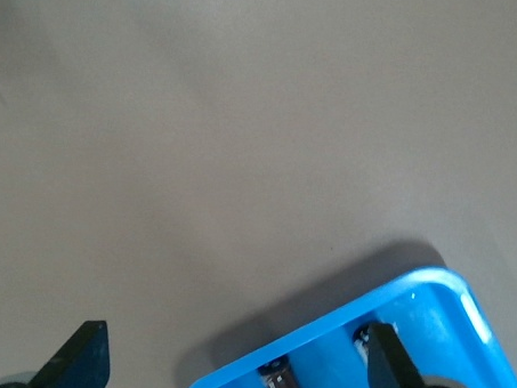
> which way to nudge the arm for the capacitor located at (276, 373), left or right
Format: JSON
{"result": "right"}
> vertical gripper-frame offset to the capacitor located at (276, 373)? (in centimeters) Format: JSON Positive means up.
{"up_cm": -11.8}
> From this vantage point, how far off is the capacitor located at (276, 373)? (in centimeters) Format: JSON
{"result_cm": 36.9}
